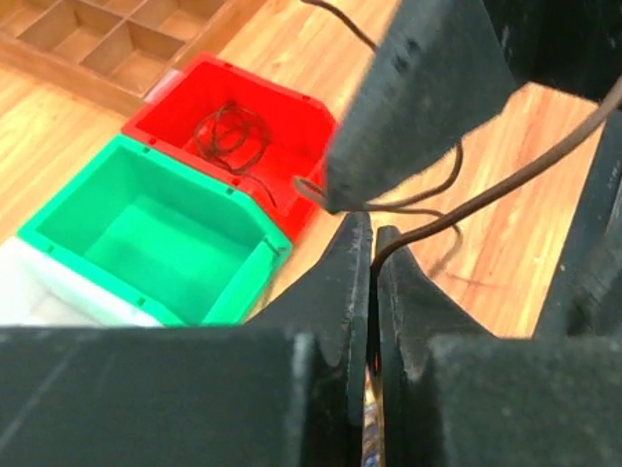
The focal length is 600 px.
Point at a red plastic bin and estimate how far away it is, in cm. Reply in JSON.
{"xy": [238, 126], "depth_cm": 62.5}
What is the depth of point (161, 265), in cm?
53.8
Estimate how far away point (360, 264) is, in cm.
11.2
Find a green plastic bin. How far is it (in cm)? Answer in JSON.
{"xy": [148, 228], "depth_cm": 55.9}
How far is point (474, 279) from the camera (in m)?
0.551
